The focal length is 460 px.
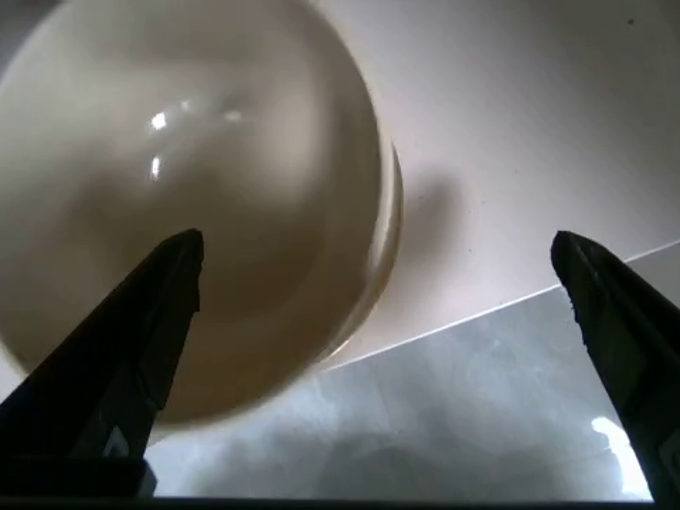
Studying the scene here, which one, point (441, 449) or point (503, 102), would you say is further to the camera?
point (441, 449)

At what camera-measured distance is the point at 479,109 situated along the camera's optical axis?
204mm

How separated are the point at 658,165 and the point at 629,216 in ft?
0.078

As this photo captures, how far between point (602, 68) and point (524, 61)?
3.2 centimetres

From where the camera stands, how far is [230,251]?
0.200 metres

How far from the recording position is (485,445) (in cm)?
57.8

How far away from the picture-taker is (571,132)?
19.5 cm

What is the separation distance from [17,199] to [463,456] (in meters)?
0.572

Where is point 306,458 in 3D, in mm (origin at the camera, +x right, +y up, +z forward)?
(-45, -279, 633)

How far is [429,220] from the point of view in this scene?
0.678ft

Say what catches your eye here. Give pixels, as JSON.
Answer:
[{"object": "bowl", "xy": [165, 213]}]

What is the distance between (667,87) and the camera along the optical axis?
0.613 feet

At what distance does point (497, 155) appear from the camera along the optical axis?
20.1 cm

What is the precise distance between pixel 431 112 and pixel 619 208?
89 millimetres

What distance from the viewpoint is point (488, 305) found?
197mm

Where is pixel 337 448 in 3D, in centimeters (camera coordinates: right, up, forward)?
(-0.3, -26.1, 62.3)
